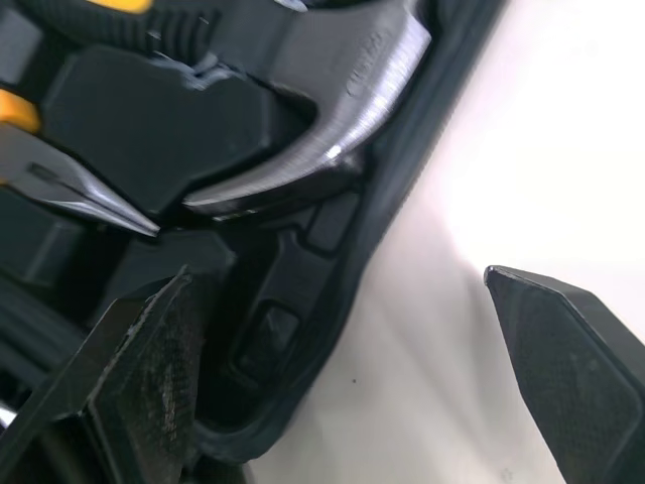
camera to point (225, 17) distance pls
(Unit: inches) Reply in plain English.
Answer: About 4 inches.
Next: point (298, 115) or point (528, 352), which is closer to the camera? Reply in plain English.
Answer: That would be point (528, 352).
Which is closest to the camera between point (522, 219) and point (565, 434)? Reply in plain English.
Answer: The closer one is point (565, 434).
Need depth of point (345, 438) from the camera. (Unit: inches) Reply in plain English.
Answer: I'd say 4 inches.
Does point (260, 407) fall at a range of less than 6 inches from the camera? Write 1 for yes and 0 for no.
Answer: 1
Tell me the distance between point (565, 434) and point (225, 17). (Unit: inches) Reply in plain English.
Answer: About 5 inches, straight-line.
